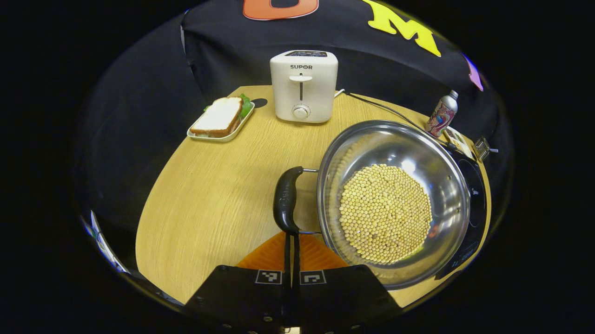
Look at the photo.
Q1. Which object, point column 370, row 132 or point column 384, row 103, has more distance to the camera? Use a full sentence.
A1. Comparing point column 384, row 103 and point column 370, row 132, the more distant object is point column 384, row 103.

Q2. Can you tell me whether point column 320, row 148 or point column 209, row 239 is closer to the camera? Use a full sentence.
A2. When point column 320, row 148 and point column 209, row 239 are compared by distance to the camera, the closer is point column 209, row 239.

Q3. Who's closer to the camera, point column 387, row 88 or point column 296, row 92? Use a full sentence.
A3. Between point column 387, row 88 and point column 296, row 92, the lens is nearest to point column 296, row 92.

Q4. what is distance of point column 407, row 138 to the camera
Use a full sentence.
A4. From where the picture was taken, point column 407, row 138 is about 189 mm away.

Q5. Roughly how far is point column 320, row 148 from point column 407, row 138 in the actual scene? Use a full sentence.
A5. Point column 407, row 138 lies at a distance from point column 320, row 148 of about 157 mm.

